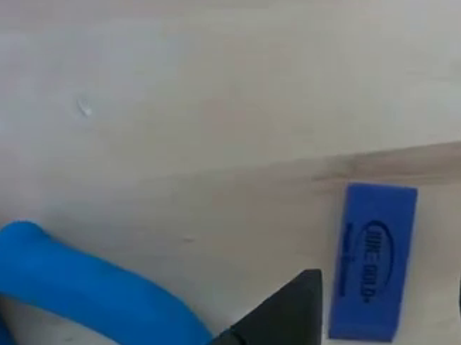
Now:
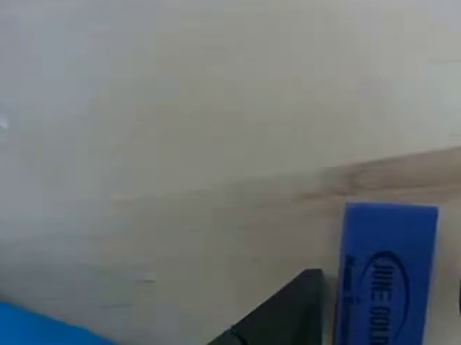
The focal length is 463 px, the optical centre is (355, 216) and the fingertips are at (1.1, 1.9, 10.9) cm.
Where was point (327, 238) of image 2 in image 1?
[331, 210]
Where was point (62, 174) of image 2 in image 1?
[129, 152]
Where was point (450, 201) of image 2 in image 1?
[426, 184]
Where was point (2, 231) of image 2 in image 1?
[78, 193]
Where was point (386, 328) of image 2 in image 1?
[374, 282]
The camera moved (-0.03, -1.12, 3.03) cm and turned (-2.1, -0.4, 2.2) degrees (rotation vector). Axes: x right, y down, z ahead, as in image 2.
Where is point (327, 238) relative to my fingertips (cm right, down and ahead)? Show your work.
In image 1: (331, 210)
Lens distortion: small
With the camera's turn undone = (331, 210) rotated by (2.1, 0.4, -2.2) degrees = (334, 194)
Parallax in y = 194 - 238 = -44 px
Pixels from centre = 194 - 216 = -22 px
Depth = (focal length × move down - pixels from centre × move ahead) / parallax = (463 × (-1.12) - (-22) × 3.03) / (-44) = (-518.56 - (-66.66)) / (-44) = -451.9 / (-44) = 10.3 cm
Right of the camera = (x - centre x) × depth / focal length = (327 - 355) × 10.3 / 463 = -0.6 cm
Down from the camera = (y - centre y) × depth / focal length = (238 - 216) × 10.3 / 463 = 0.5 cm
Offset = (right, down, depth) - fingertips = (-0.6, 0.5, 10.3) - (1.1, 1.9, 10.9) = (-1.7, -1.4, -0.6) cm
Between the fingers? maybe
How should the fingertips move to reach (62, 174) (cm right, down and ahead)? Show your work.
In image 1: (129, 152)
Lens distortion: small
With the camera's turn undone = (129, 152) rotated by (2.1, 0.4, -2.2) degrees = (129, 144)
Parallax in x = 129 - 62 = 67 px
Pixels from centre = 129 - 355 = -226 px
Depth = (focal length × move right - pixels from centre × move ahead) / parallax = (463 × (-0.03) - (-226) × 3.03) / 67 = (-13.89 - (-684.78)) / 67 = 670.89 / 67 = 10.0 cm
Right of the camera = (x - centre x) × depth / focal length = (62 - 355) × 10.0 / 463 = -6.3 cm
Down from the camera = (y - centre y) × depth / focal length = (174 - 216) × 10.0 / 463 = -0.9 cm
Offset = (right, down, depth) - fingertips = (-6.3, -0.9, 10.0) - (1.1, 1.9, 10.9) = (-7.4, -2.8, -0.9) cm
Between the fingers? no
